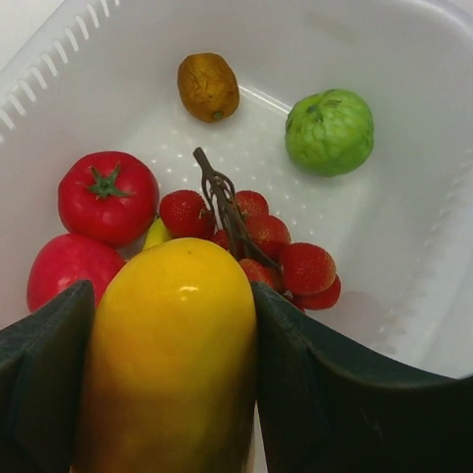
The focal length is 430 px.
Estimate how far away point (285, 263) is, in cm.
29.6
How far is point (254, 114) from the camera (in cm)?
41.6
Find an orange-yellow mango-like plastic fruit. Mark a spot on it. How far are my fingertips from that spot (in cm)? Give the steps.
Where the fingertips would meet: pixel (167, 288), depth ≈ 14.9 cm
Orange-yellow mango-like plastic fruit: pixel (175, 336), depth ≈ 10.3 cm
Ahead = object depth - fingertip depth = 10.3 - 14.9 = -4.6 cm
Right of the fingertips ≈ 0.3 cm
Down from the fingertips ≈ 0.6 cm
Total distance = √(ahead² + right² + down²) = √((-4.6)² + 0.3² + 0.6²) = 4.6 cm
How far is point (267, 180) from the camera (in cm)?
40.0
